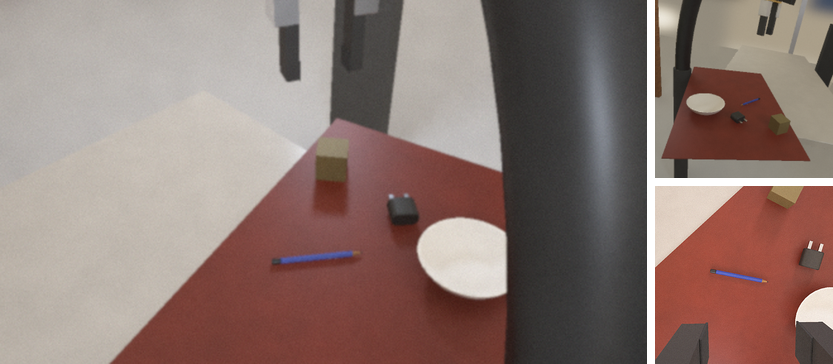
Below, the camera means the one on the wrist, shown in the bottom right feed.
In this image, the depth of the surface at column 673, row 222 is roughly 36.9 centimeters.
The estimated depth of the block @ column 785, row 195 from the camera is 32.6 centimeters.
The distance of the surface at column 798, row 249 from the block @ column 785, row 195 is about 11.3 centimeters.
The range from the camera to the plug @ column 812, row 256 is 36.6 centimeters.
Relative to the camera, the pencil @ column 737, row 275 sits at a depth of 38.1 centimeters.
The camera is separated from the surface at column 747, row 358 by 41.5 centimeters.
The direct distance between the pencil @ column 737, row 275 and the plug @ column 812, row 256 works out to 14.7 centimeters.
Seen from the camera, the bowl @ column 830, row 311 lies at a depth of 40.6 centimeters.
